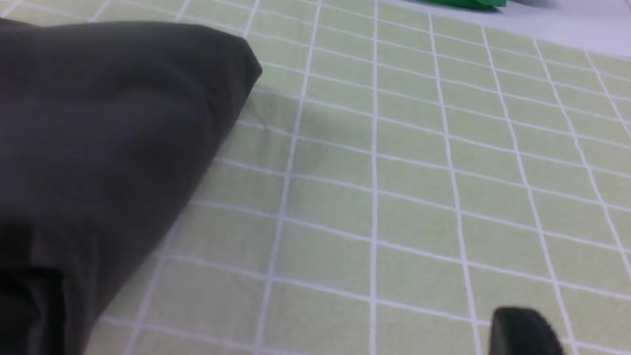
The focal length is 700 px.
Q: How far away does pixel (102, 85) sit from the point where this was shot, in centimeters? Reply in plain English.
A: The photo places pixel (102, 85) at a depth of 32.3 cm.
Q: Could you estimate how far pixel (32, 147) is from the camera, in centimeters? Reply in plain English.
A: Along the camera's viewing axis, pixel (32, 147) is 27.0 cm out.
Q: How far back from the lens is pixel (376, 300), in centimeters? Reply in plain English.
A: The camera sees pixel (376, 300) at a depth of 31.8 cm.
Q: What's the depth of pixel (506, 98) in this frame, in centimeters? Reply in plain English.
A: The camera sees pixel (506, 98) at a depth of 51.1 cm.
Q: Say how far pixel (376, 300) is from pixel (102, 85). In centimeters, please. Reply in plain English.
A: The distance of pixel (376, 300) from pixel (102, 85) is about 15.8 cm.
